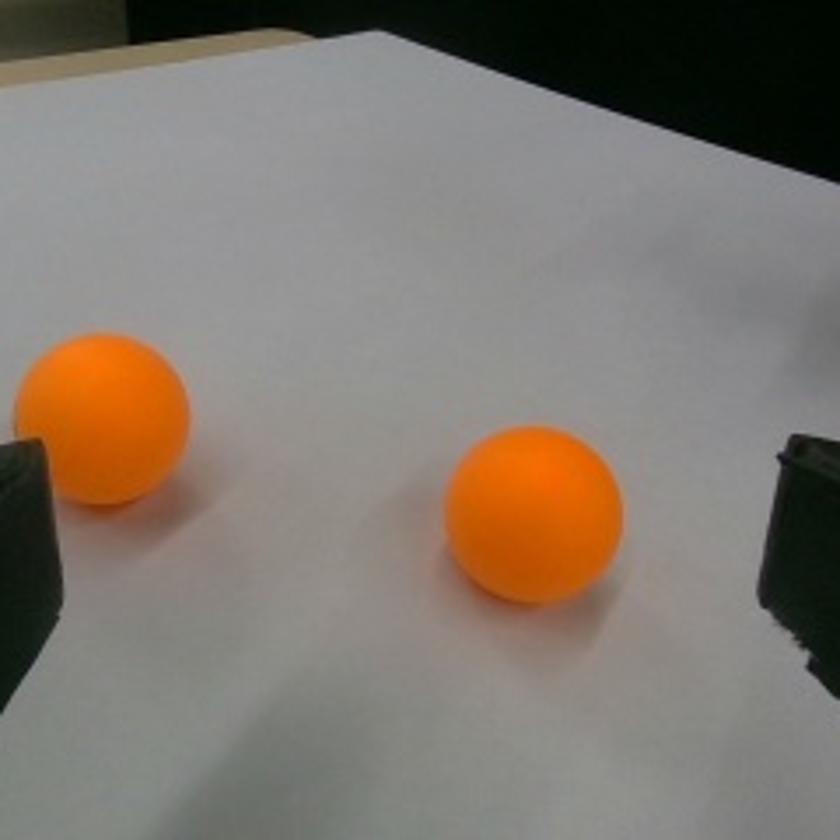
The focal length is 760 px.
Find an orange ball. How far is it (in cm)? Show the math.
Pixel: (103, 393)
Opposite edges: (58, 349), (152, 484)
Size in pixels = √((152 - 58)² + (484 - 349)²) = 165 px
Physical size ≈ 3.7 cm
Depth = focal length × physical size / size in pixels = 760 × 3.7 / 165 = 17.0 cm
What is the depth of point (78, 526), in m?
0.181
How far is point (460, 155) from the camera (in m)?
0.406
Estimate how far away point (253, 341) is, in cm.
25.0
